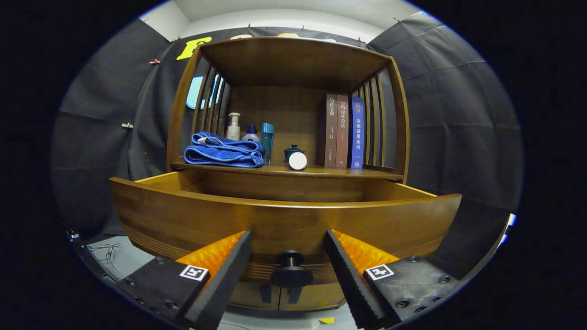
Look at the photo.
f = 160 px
[request] Tell me the distance between the folded blue towel at column 222, row 152 and point column 325, row 55. (Unit: cm)
[reply] 41
[request] is the wooden cabinet at column 290, row 67 further away than 90 centimetres from cam
(yes/no)
[reply] No
[request] The drawer at column 285, row 217: more than 6 centimetres from the lens or not? (yes/no)
[reply] Yes
[request] The folded blue towel at column 222, row 152 — depth (cm)?
[reply] 32
